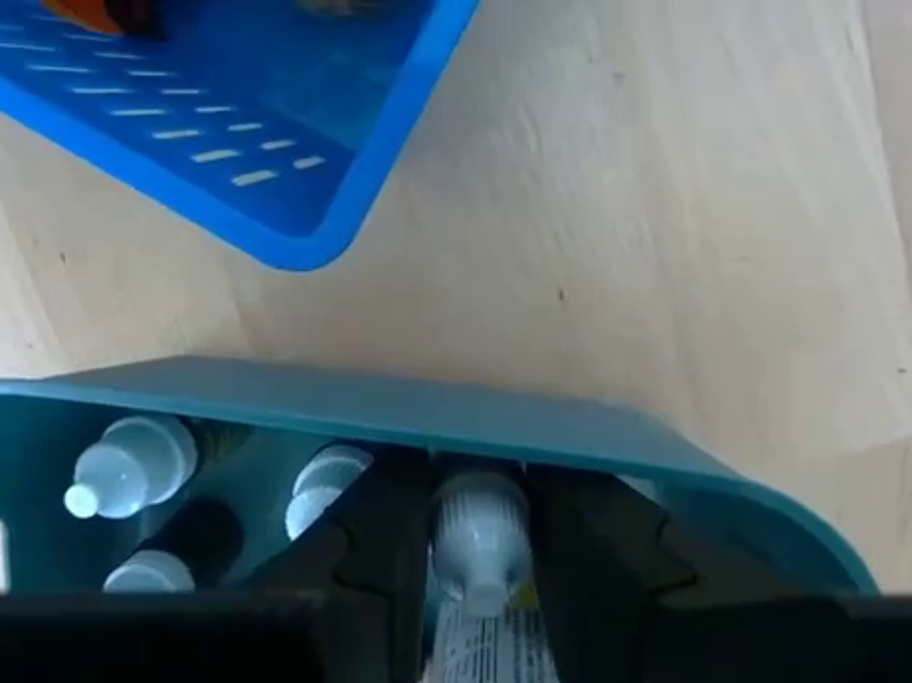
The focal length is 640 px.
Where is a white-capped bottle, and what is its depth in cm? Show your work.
Location: (479, 535)
Edges: (481, 472), (481, 614)
Apparent size = 614 - 472 = 142 px
True size ≈ 1.9 cm
Depth = focal length * true size / apparent size = 640 * 1.9 / 142 = 8.6 cm
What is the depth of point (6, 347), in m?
0.160
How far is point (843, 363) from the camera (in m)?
0.138
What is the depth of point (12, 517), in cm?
12.2
